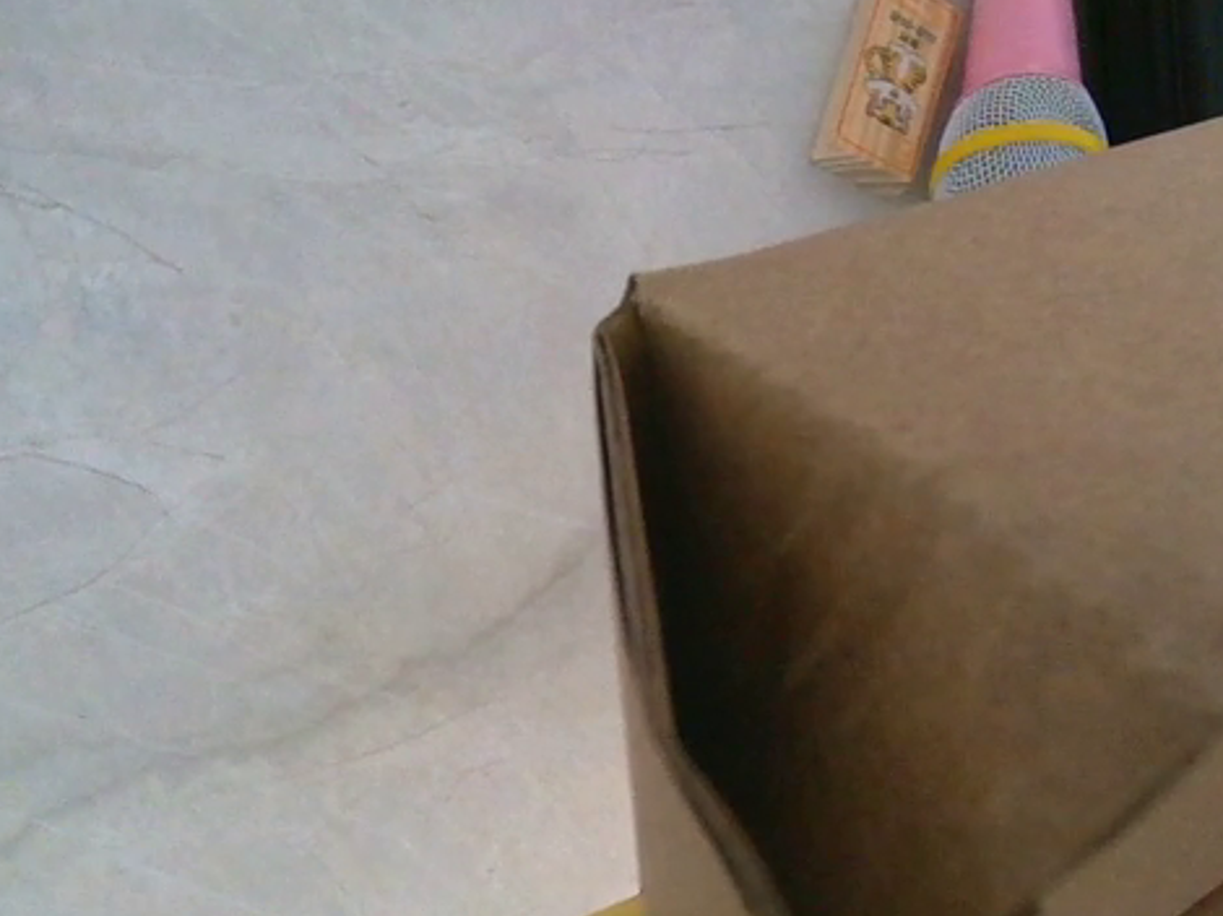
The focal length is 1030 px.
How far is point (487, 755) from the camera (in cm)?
26.9
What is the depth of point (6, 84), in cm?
23.4
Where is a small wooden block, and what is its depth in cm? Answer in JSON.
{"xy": [904, 37], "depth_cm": 30.4}
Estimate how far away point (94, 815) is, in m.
0.236
